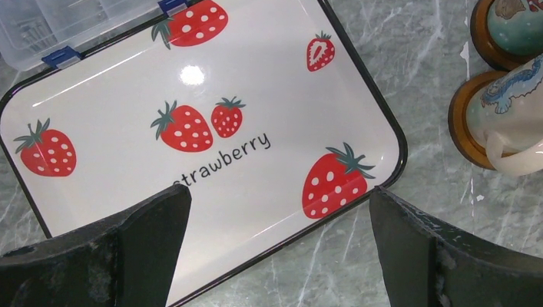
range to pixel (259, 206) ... 34.1 cm
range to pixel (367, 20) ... 36.3 cm
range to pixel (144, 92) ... 35.2 cm
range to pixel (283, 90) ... 35.3 cm
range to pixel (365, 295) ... 33.6 cm
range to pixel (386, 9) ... 36.4 cm
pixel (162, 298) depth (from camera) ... 12.2 cm
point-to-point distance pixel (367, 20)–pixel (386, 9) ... 2.6 cm
